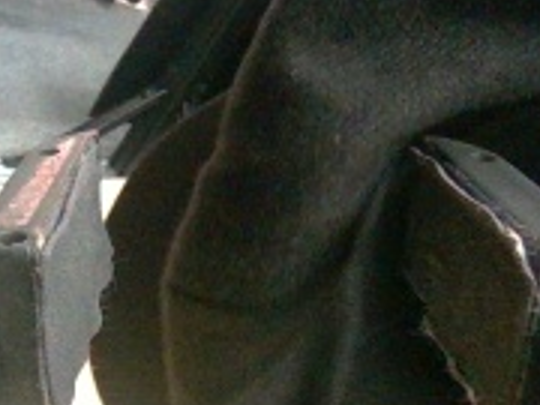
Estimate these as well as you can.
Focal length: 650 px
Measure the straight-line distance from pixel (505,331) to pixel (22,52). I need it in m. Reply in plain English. A string stretched from pixel (505,331) to pixel (22,52) would measure 2.046 m.
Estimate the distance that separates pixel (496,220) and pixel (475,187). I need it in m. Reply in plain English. A string stretched from pixel (496,220) to pixel (475,187) would measure 0.008 m.
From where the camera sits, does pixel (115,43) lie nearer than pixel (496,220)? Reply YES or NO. NO
